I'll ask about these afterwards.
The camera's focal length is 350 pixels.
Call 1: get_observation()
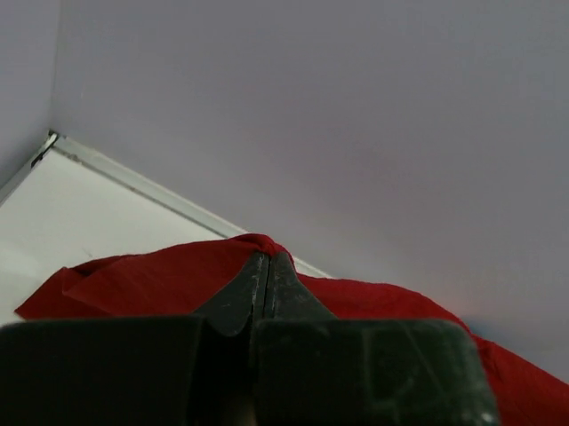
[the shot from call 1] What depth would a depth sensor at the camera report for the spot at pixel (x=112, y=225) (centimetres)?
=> 55.5 cm.
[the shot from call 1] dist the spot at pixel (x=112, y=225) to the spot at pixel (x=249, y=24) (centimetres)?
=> 37.3 cm.
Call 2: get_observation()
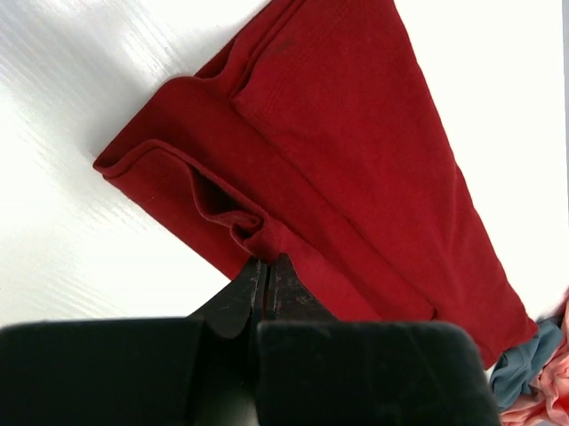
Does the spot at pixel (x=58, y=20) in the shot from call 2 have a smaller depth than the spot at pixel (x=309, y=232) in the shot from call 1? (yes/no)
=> Yes.
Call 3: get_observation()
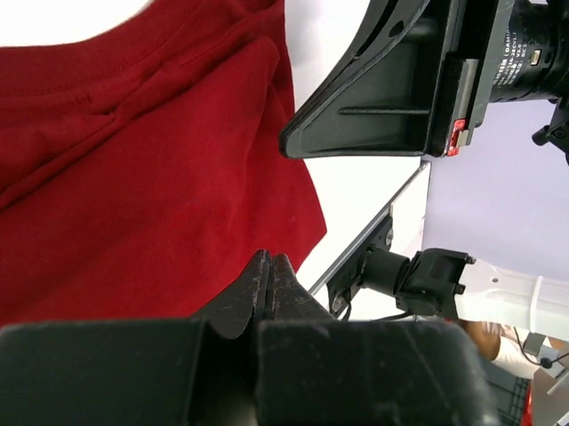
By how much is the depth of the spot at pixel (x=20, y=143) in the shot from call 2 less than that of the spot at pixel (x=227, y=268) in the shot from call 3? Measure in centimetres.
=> 5.9 cm.
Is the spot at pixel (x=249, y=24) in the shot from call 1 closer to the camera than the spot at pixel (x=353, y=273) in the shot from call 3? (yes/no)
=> Yes.
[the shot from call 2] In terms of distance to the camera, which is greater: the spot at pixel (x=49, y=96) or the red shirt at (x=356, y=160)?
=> The red shirt at (x=356, y=160).
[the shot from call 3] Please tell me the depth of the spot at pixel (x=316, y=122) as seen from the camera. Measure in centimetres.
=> 17.9 cm.
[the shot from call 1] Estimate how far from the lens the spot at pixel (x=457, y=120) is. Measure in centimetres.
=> 42.1 cm.
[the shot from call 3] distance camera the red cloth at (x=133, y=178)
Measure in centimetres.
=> 17.6 cm.
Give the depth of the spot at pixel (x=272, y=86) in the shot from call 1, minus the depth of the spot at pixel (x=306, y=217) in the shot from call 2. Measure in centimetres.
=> 17.0 cm.
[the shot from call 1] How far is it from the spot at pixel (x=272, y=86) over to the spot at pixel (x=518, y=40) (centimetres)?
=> 26.4 cm.
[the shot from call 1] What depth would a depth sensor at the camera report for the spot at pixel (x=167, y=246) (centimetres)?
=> 59.2 cm.
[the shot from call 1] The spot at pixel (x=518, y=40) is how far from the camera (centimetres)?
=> 34.3 cm.
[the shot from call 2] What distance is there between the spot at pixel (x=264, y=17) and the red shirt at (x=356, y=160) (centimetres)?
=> 11.5 cm.
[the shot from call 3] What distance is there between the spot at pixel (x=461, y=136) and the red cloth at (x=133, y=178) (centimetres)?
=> 17.3 cm.
